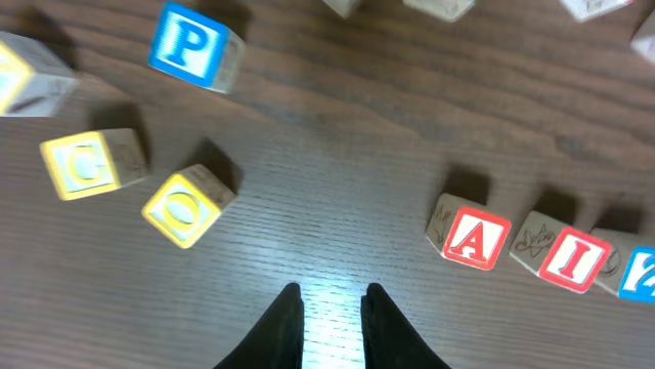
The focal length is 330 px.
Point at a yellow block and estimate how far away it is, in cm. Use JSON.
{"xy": [78, 159], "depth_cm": 16.1}
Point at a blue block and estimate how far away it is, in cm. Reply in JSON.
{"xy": [638, 286], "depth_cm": 17.6}
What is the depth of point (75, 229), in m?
0.20
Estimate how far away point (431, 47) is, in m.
0.18
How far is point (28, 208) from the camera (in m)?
0.20
